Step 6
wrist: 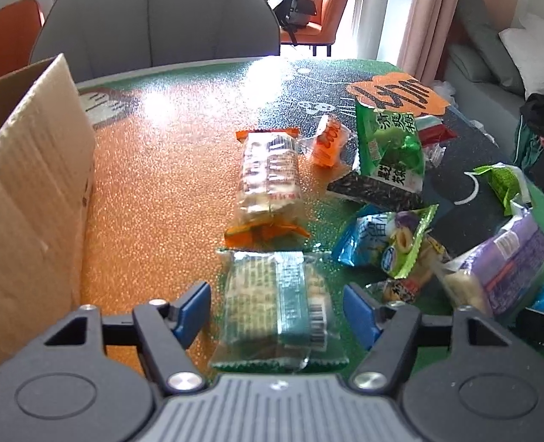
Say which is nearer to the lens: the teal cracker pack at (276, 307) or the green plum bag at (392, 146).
The teal cracker pack is closer to the camera.
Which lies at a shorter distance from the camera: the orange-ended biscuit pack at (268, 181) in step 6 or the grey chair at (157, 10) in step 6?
The orange-ended biscuit pack, by the look of it.
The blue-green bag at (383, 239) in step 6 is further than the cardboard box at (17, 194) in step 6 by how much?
That's about 2.8 inches.
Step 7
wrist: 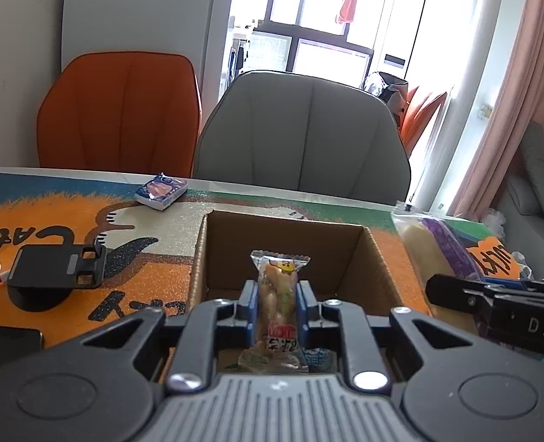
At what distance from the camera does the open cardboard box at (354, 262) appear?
That's 12.5 inches.
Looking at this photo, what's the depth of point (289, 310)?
The camera is 5.3 inches from point (289, 310).
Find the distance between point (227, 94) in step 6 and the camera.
Estimated at 12.9 inches.
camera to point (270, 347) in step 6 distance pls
Looks like 4.9 inches.
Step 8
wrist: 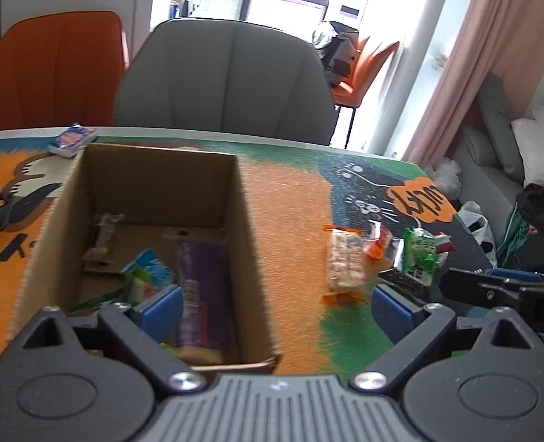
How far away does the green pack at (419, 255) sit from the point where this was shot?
The depth is 13.0 inches.
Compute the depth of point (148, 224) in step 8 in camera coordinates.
It's 13.0 inches away.
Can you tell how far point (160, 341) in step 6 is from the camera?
Approximately 3.0 inches.
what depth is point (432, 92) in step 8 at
65.8 inches.
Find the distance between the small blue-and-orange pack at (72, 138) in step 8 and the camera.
It's roughly 16.0 inches from the lens.
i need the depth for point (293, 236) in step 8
The depth is 15.2 inches.
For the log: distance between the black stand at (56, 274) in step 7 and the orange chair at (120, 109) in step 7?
Around 24.2 inches.
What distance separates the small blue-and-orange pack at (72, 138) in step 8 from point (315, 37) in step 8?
About 73.1 inches, straight-line.
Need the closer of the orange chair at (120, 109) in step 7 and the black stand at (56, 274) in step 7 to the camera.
I'd say the black stand.
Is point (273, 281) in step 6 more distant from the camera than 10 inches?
No.
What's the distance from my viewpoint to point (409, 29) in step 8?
Roughly 60.4 inches.
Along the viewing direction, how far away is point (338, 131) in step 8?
Roughly 88.0 inches.
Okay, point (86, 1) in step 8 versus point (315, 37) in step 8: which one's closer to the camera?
Closer: point (86, 1) in step 8
